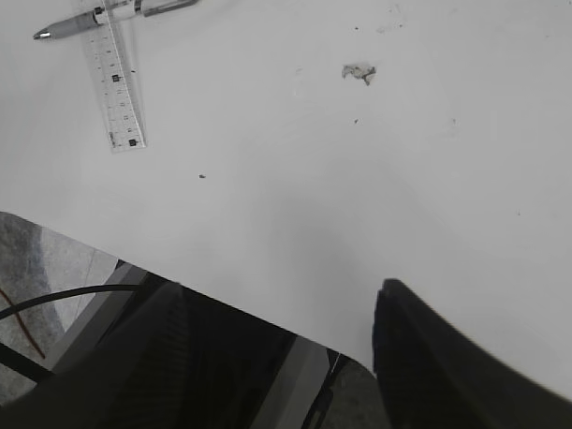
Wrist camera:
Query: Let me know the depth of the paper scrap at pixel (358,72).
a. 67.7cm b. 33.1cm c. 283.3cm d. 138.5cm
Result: b
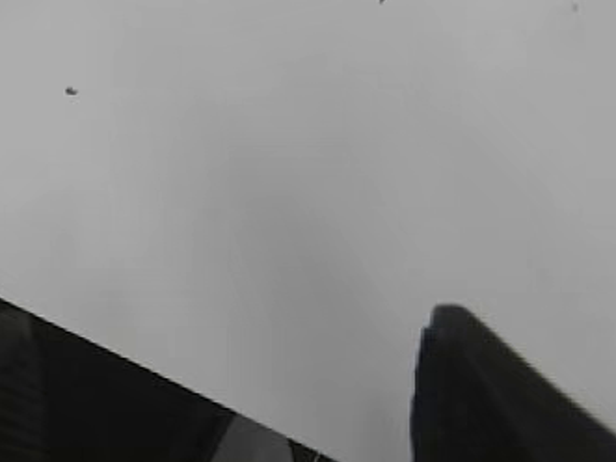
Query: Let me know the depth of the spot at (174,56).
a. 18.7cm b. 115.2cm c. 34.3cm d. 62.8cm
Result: c
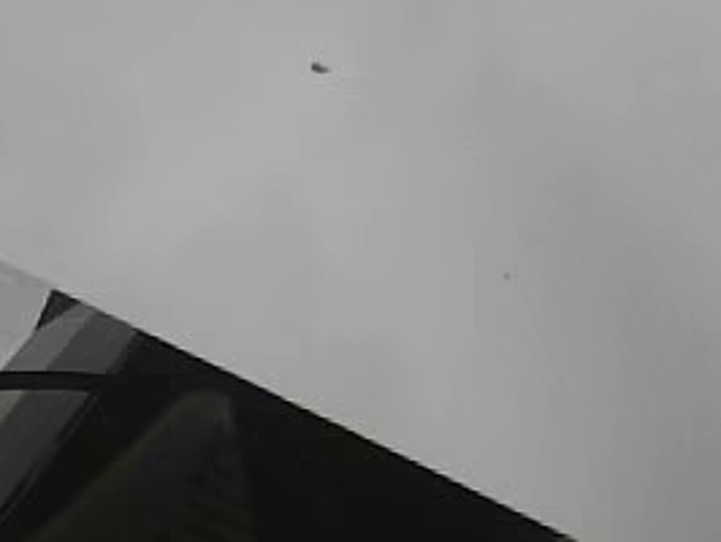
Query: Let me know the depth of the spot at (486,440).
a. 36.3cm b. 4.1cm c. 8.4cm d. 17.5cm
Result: a
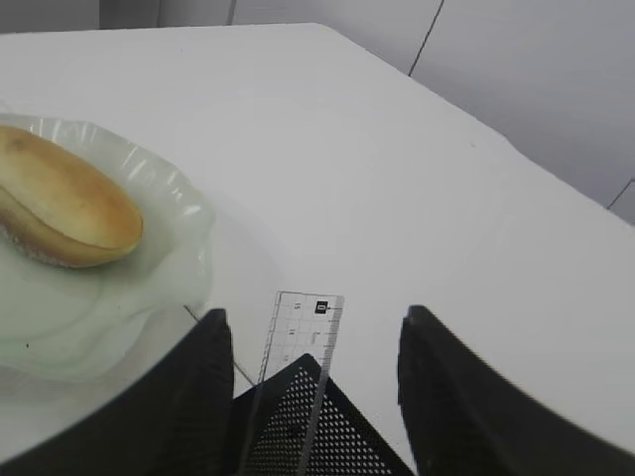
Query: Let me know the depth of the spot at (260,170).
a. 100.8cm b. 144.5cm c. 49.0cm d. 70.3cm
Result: c
